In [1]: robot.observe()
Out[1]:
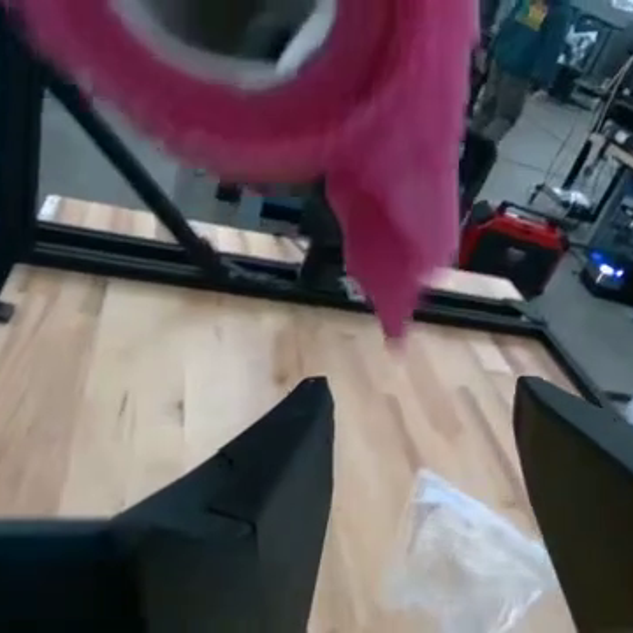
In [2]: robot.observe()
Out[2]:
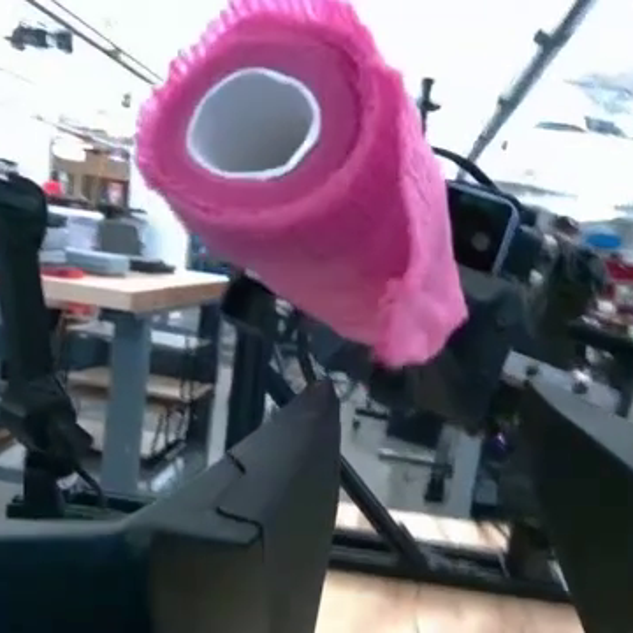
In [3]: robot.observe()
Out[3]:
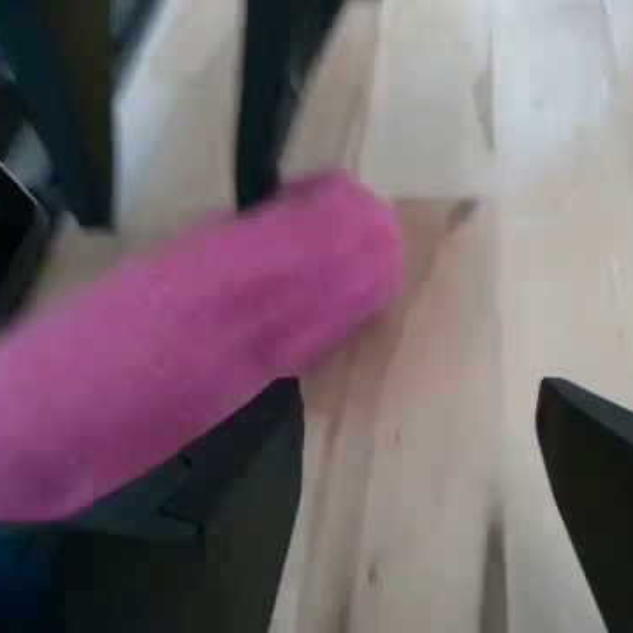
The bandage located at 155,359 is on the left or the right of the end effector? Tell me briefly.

Left, that's it.

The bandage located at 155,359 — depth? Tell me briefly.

Roughly 11.4 centimetres from the viewpoint.

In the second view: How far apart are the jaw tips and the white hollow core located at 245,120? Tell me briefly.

6.1 centimetres.

